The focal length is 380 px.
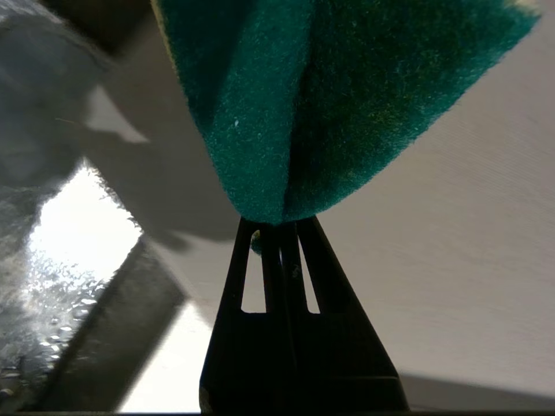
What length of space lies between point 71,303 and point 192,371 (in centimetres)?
23.3

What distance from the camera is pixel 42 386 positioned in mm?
462

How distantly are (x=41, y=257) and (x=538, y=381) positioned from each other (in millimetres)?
624

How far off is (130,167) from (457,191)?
0.848 feet

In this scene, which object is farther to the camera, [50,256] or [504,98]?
[50,256]

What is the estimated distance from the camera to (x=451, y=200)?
12.69 inches

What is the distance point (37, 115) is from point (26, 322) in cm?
26.6

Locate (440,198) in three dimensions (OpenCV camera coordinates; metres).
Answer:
(0.131, -0.008, 0.320)

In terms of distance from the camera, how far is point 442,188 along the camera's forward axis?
31.9 centimetres

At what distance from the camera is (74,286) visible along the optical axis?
47.8 cm

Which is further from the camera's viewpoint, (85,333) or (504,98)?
(85,333)

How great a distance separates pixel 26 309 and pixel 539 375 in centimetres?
63.0

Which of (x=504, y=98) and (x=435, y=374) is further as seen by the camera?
(x=435, y=374)

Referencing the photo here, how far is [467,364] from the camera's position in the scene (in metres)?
0.443

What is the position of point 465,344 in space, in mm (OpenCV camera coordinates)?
(211, 156, 442)

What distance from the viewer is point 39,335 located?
462 millimetres

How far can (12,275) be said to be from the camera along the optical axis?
17.50 inches

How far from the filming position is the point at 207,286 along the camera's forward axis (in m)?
0.322

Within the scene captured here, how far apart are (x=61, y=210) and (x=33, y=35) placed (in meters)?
0.217

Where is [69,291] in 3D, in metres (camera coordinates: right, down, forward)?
(-0.278, 0.112, 0.476)

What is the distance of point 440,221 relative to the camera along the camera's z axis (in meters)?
0.321
